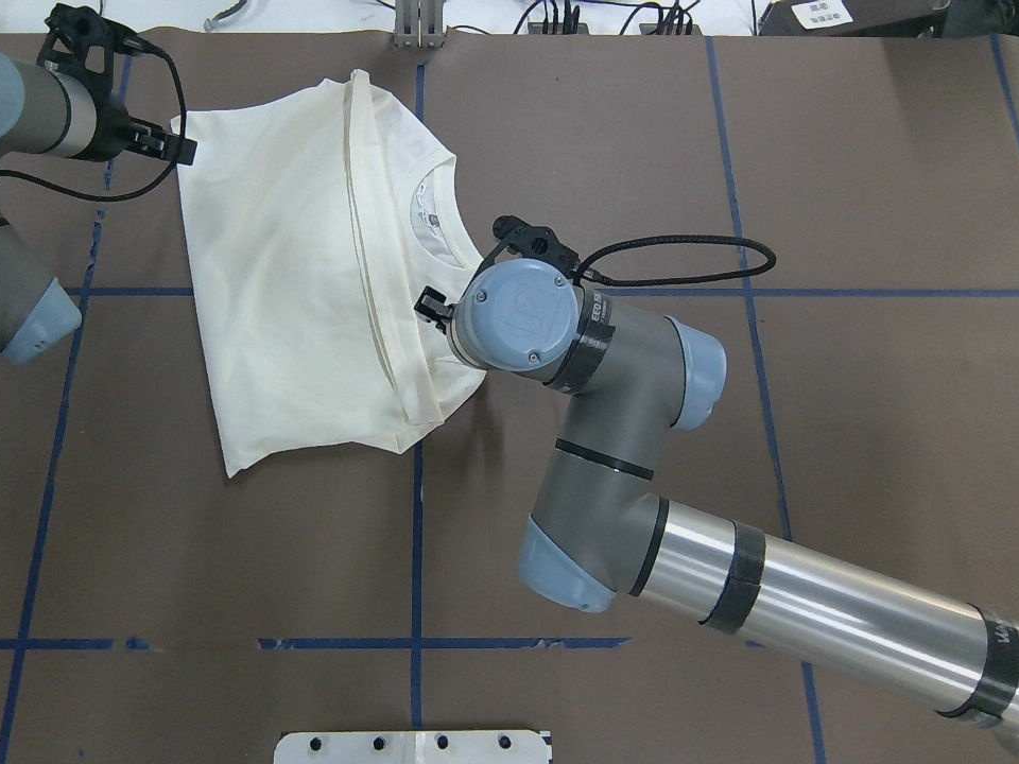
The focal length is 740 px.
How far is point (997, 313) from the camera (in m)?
0.898
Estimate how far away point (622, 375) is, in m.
0.527
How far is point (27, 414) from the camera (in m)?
0.835
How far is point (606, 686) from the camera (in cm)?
74.5
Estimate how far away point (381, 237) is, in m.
0.903
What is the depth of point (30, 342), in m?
0.640
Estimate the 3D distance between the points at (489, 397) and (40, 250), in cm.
58.1
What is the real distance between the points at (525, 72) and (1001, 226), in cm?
64.0
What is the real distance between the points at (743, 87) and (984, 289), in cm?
39.6
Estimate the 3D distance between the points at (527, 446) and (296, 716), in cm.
36.5
